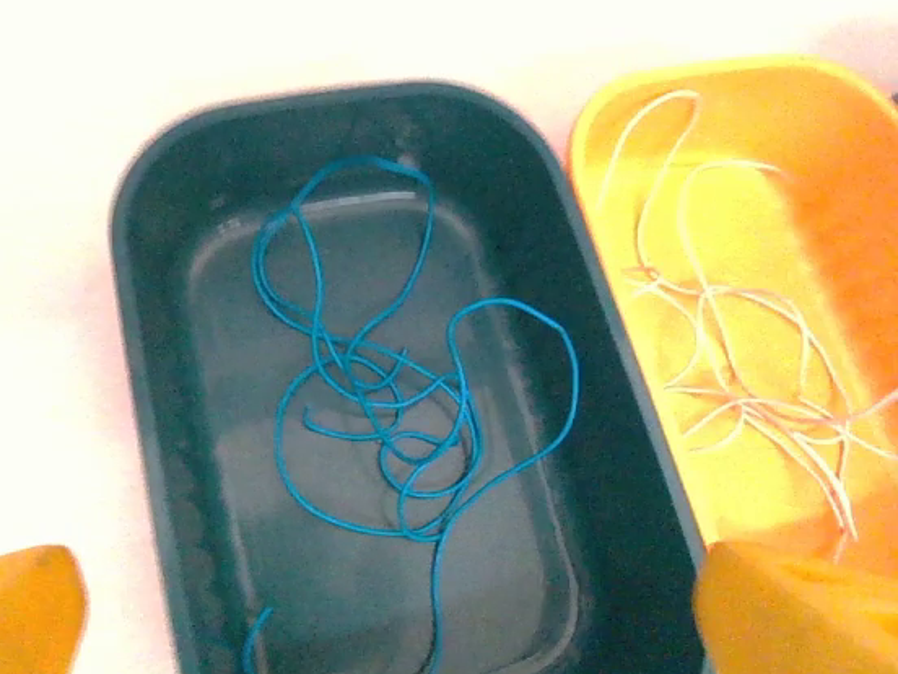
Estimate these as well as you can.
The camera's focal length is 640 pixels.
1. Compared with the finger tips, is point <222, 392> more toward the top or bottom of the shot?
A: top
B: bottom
A
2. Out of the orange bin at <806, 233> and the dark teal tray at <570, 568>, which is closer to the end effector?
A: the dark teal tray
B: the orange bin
A
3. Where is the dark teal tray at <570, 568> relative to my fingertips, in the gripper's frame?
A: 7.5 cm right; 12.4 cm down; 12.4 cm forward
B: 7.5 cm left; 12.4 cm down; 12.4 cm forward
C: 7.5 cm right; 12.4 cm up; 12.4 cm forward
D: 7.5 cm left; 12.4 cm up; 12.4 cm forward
A
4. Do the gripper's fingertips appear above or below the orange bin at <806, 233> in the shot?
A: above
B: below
B
